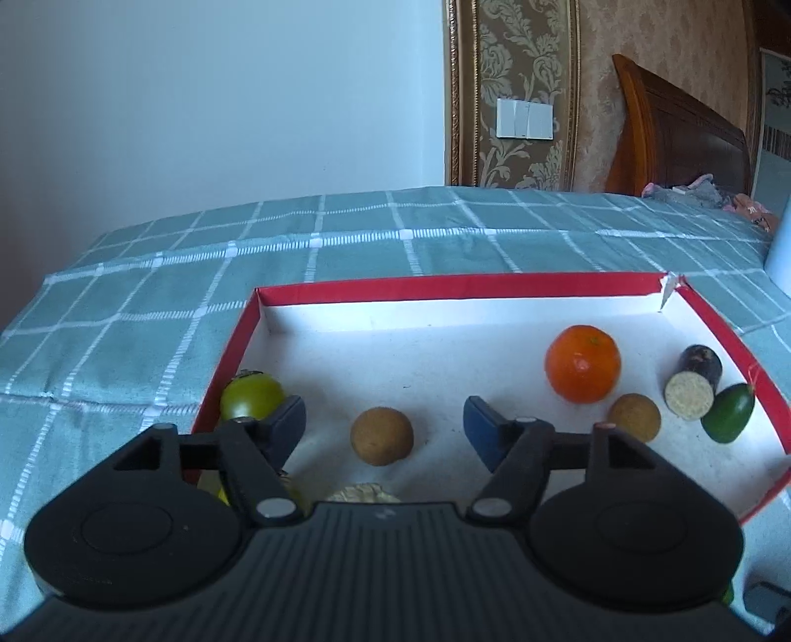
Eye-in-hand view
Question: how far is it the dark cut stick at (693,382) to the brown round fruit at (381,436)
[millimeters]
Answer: It's about 171 mm.

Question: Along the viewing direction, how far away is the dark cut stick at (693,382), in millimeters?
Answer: The dark cut stick at (693,382) sits about 146 mm away.

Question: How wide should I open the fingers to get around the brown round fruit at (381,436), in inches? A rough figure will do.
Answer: That'd be about 1 in.

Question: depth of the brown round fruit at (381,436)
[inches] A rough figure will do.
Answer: I'd estimate 6 in.

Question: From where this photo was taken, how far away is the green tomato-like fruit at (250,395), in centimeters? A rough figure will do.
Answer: The depth is 15 cm.

